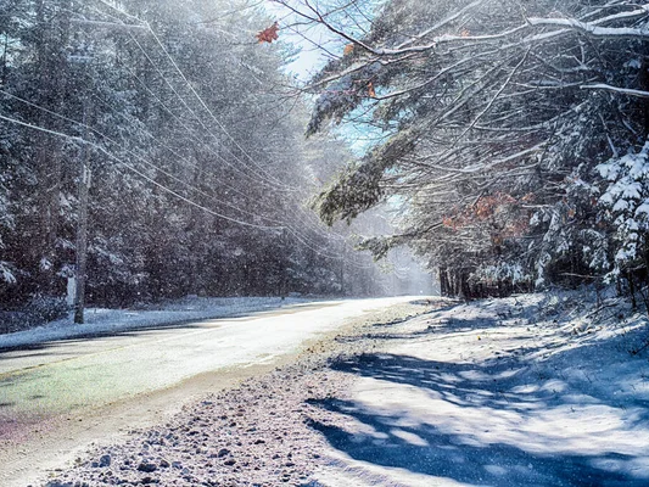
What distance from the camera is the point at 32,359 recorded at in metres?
7.31

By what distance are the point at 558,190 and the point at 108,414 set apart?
811 cm

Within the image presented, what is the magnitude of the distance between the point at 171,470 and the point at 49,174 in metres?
20.9

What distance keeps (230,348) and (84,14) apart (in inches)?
888

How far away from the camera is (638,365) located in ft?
15.0

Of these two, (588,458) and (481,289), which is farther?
(481,289)

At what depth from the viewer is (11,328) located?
1555 centimetres

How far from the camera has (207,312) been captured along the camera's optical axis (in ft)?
67.9

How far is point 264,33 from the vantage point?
3852 millimetres

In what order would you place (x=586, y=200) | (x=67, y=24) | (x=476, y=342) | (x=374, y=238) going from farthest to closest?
(x=67, y=24) → (x=374, y=238) → (x=476, y=342) → (x=586, y=200)

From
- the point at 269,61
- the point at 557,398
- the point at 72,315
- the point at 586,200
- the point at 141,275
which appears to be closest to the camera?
the point at 557,398

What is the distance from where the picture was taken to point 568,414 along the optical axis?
379 cm

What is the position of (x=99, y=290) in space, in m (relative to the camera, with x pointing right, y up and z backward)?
(-13.38, -2.78, -25.00)

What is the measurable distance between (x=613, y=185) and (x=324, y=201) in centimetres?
437

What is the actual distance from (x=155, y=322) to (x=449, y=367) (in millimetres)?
12250

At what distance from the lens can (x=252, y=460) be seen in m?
2.87

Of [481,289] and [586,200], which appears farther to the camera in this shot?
[481,289]

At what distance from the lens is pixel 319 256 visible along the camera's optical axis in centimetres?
4785

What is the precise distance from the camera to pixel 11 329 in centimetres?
1537

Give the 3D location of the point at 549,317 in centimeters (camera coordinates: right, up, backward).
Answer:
(511, -167, -994)

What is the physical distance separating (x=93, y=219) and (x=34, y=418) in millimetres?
22044

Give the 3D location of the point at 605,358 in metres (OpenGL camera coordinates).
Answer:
(3.25, -1.33, -5.09)

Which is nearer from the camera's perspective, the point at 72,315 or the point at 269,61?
the point at 72,315
